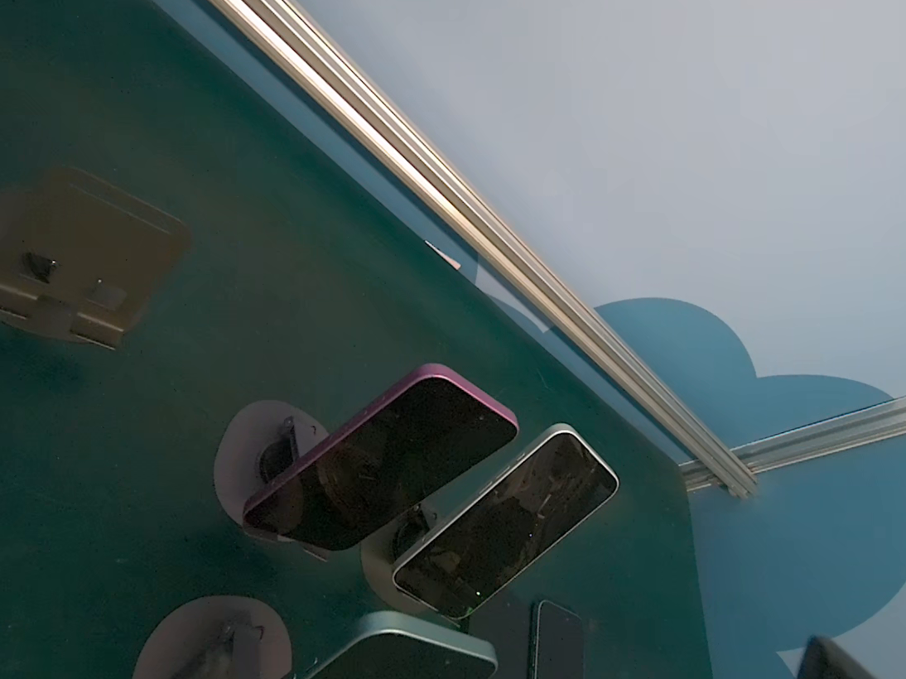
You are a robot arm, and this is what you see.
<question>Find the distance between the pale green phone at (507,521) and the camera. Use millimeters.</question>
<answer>339</answer>
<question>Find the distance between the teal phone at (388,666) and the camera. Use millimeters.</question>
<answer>199</answer>
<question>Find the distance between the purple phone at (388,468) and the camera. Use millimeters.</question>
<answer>281</answer>
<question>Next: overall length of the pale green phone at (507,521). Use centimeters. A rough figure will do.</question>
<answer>14</answer>
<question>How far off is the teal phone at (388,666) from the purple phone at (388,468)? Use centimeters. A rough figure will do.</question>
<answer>10</answer>
